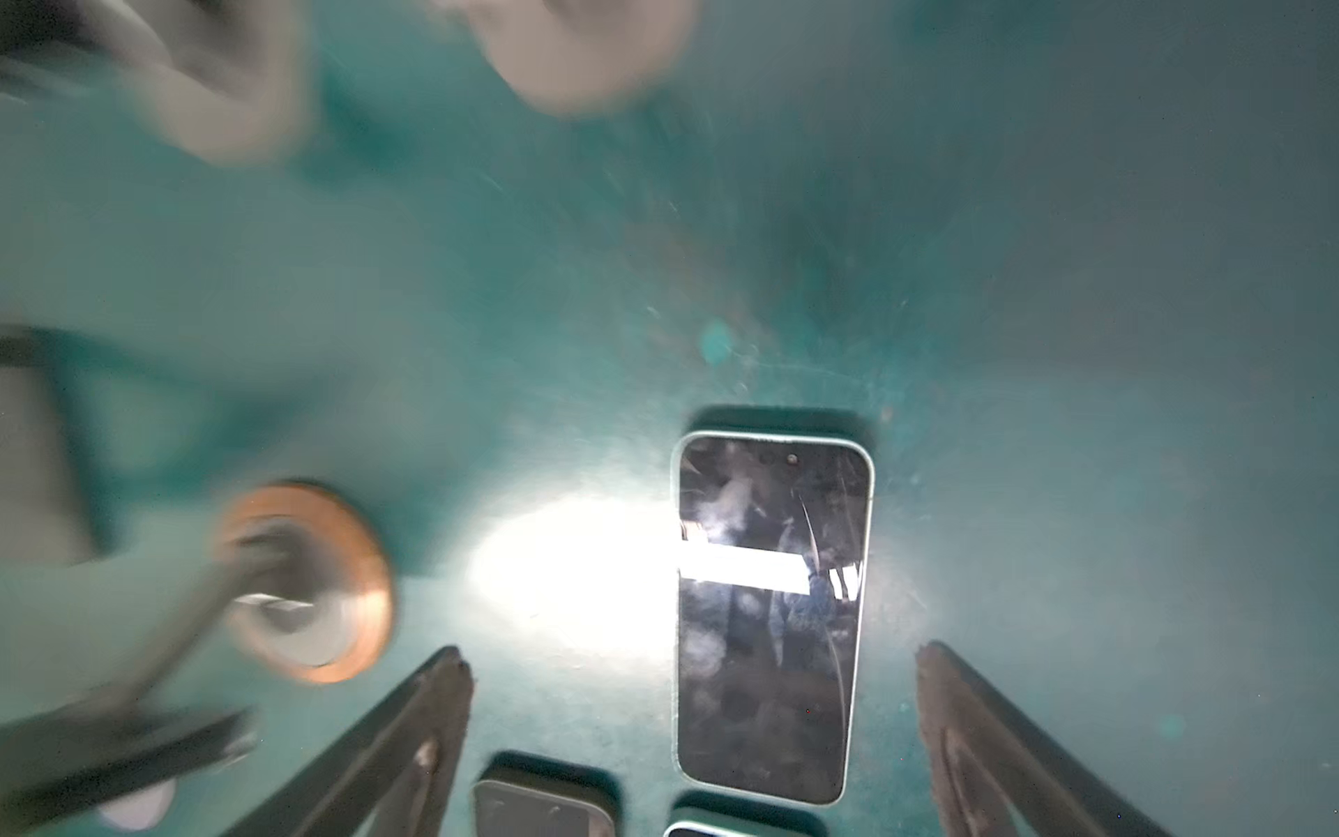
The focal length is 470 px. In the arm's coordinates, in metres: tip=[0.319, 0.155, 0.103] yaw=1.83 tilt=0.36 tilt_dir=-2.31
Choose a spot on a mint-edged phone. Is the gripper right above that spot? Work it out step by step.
Mint-edged phone: pixel (772, 615)
Going straight down, the gripper lands at: (732, 504)
Offset right in the image ≈ 0.016 m
Offset up in the image ≈ -0.042 m
Image right, in the arm's axes = (cos(yaw), sin(yaw)) = (cos(1.83), sin(1.83)) = (-0.256, 0.967)
Image up, in the arm's axes = (-sin(yaw), cos(yaw)) = (-0.967, -0.256)
Move = offset right × image right + offset up × image up = 0.016 × (-0.256, 0.967) + (-0.042) × (-0.967, -0.256) = (0.037, 0.026) m
Target = tip + move = (0.319, 0.155) + (0.037, 0.026) = (0.356, 0.181) m
Length of the move = √(0.037² + 0.026²) = 0.045 m
Lined up (within 0.02 m)? 0.045 ≥ 0.02, so no
